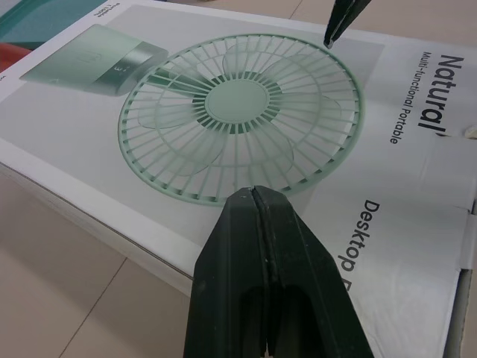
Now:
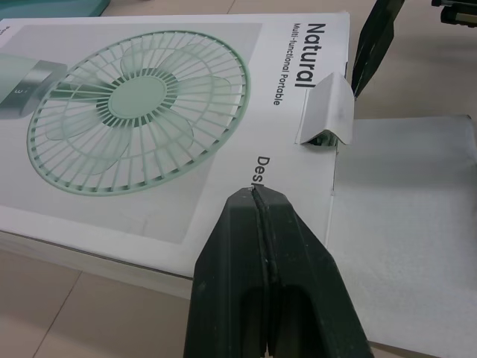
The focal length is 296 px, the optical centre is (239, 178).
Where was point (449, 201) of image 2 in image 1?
out of view
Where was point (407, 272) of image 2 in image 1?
hidden
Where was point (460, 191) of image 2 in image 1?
out of view
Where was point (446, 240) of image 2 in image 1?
out of view
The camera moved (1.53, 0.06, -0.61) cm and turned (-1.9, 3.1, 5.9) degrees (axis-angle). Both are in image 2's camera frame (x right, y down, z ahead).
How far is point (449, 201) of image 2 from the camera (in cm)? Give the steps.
In image 1: out of view, so can't triangulate
Depth by eye: about 17.8 cm
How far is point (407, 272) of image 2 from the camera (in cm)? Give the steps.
In image 1: hidden, so can't triangulate
Depth by eye: about 16.0 cm
